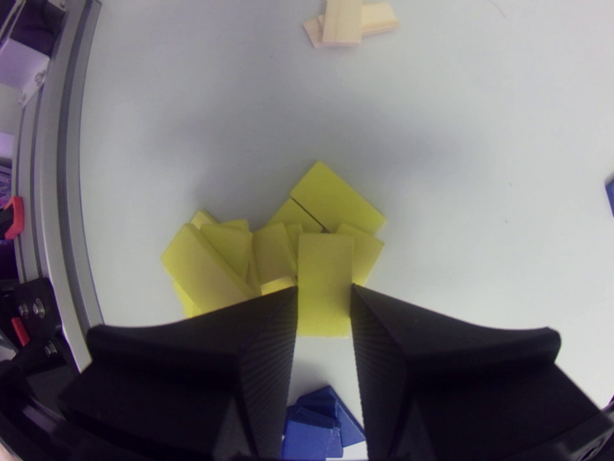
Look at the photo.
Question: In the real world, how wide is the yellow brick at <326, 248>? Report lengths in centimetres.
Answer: The breadth of the yellow brick at <326, 248> is about 2.3 cm.

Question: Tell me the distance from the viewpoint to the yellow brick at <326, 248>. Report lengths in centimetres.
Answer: The yellow brick at <326, 248> sits 12.6 cm from the camera.

